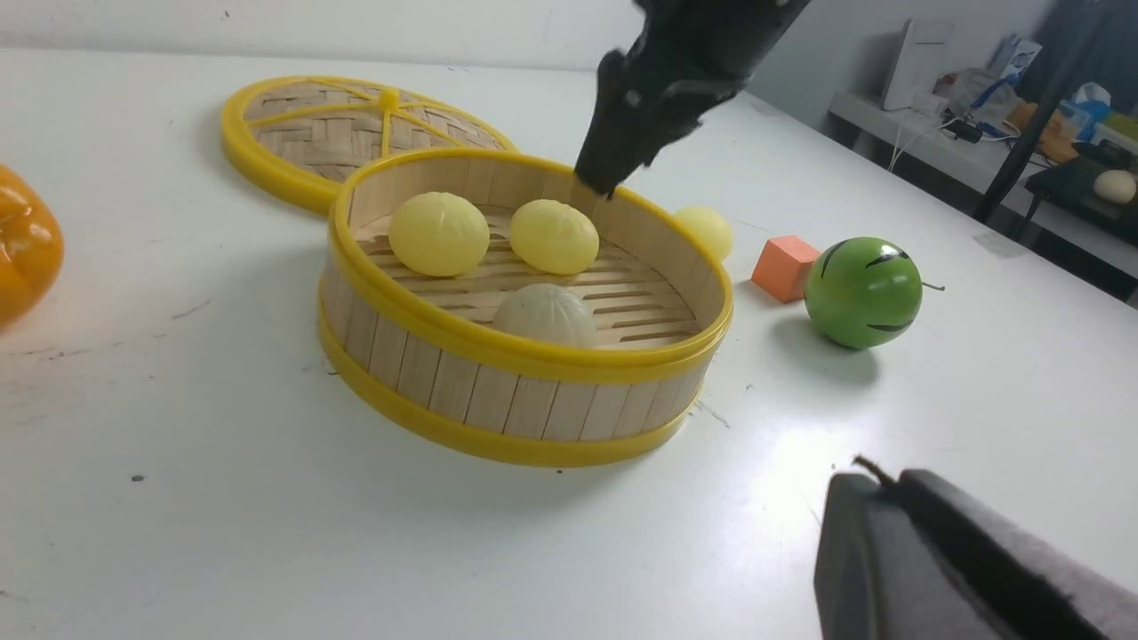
Input: width check, the basket near x=523, y=401 vs 8.9cm: is it wider
Answer yes or no.
Output: Yes
Input: What's the distance from my viewpoint to the basket near x=523, y=401?
Output: 36.4cm
